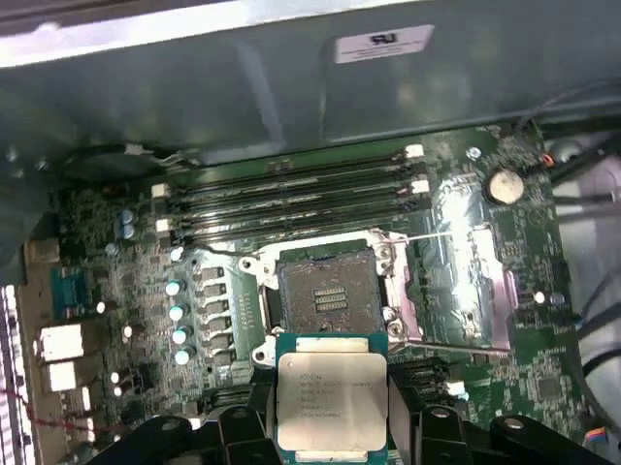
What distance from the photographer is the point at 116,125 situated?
16.2 cm

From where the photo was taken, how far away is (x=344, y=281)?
0.755 ft

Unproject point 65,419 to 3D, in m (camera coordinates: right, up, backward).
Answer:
(-0.140, -0.105, -0.219)

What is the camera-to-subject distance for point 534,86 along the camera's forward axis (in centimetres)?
18.5

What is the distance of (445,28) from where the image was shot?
4.75 inches

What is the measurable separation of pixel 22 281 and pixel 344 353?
7.03 inches

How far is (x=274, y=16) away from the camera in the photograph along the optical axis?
87mm

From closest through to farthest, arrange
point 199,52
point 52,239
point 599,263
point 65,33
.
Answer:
point 65,33, point 199,52, point 52,239, point 599,263

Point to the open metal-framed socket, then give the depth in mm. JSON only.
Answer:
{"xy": [329, 291], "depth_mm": 230}

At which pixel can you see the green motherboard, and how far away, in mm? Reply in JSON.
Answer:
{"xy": [108, 276], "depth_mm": 238}

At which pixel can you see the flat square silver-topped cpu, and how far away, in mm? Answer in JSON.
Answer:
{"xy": [333, 397], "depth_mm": 153}

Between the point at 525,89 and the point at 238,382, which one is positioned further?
the point at 238,382

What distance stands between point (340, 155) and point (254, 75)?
10.8 centimetres

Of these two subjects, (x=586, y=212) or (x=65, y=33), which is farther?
(x=586, y=212)

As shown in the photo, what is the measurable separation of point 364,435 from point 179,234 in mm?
148

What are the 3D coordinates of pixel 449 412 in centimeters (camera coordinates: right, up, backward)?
(4.1, -5.1, -11.2)

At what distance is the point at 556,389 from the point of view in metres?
0.229

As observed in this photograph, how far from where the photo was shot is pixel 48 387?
0.208m

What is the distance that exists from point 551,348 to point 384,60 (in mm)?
200

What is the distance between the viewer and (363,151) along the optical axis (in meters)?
0.233
